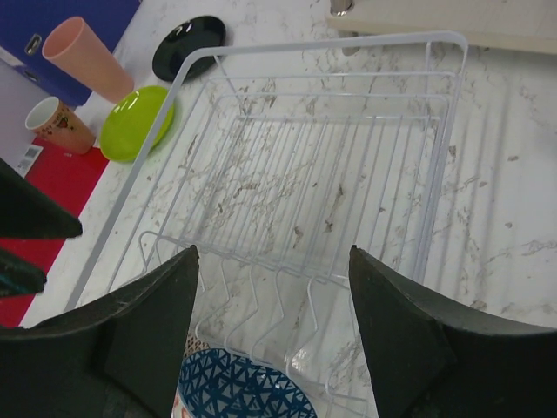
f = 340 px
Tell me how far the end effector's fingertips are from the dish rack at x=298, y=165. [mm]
about 293 mm
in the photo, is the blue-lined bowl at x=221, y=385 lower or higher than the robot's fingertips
lower
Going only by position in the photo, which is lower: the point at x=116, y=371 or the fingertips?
the point at x=116, y=371
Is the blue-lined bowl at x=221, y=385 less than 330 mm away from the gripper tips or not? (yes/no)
yes
